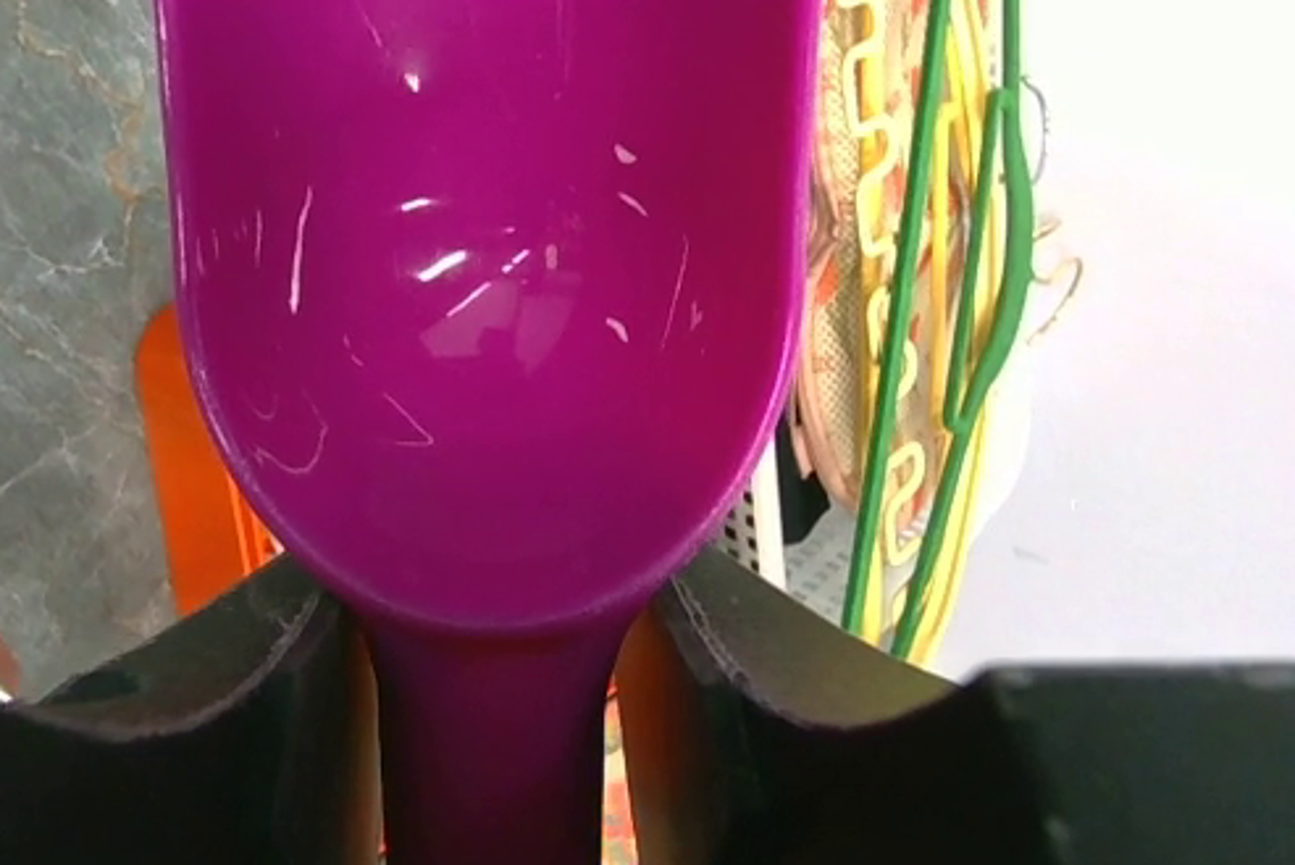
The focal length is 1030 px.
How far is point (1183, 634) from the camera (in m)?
0.620
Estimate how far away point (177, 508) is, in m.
0.321
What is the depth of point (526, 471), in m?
0.098
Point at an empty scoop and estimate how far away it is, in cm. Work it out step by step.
Position in the image: (487, 187)
Edges: (185, 341), (791, 341)
Apparent size = 791 − 185 = 606 px
True size ≈ 5.6 cm
Depth = focal length × true size / apparent size = 1030 × 5.6 / 606 = 9.5 cm
